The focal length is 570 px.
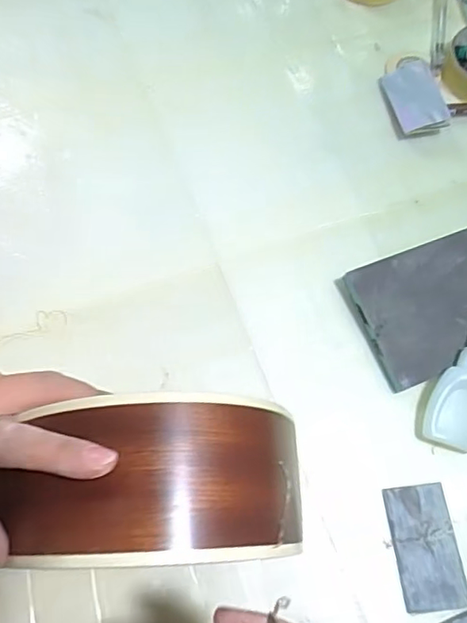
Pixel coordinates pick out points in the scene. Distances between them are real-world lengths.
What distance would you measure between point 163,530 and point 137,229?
300 mm

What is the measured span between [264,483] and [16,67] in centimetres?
46.4

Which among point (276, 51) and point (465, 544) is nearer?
point (465, 544)

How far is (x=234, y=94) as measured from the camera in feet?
1.720

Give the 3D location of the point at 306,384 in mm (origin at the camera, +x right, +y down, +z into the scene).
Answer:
(54, 55, 425)

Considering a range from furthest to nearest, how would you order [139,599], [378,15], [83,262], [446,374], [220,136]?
[378,15] → [220,136] → [83,262] → [446,374] → [139,599]

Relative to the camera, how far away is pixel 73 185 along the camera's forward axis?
49.1 cm

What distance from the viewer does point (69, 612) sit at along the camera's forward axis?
36.2 cm

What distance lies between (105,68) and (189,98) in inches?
3.27

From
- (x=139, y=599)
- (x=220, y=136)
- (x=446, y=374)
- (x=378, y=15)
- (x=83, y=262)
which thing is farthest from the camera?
(x=378, y=15)

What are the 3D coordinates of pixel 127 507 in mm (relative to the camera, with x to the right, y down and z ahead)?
(-42, 77, 221)

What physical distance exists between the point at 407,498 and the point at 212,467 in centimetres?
21.6

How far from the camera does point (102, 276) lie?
1.486 ft

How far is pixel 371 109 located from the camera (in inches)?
20.41

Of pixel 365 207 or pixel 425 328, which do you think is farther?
pixel 365 207

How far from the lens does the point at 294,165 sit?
19.43 inches

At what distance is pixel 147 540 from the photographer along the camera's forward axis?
0.709 ft

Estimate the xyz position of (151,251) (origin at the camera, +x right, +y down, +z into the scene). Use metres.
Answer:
(-0.067, -0.049, 0.463)

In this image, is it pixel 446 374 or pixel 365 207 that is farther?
pixel 365 207

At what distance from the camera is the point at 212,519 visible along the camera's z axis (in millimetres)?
224

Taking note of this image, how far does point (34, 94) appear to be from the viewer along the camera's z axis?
0.515 m

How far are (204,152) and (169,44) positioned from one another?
0.124 metres

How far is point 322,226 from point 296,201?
3.1cm
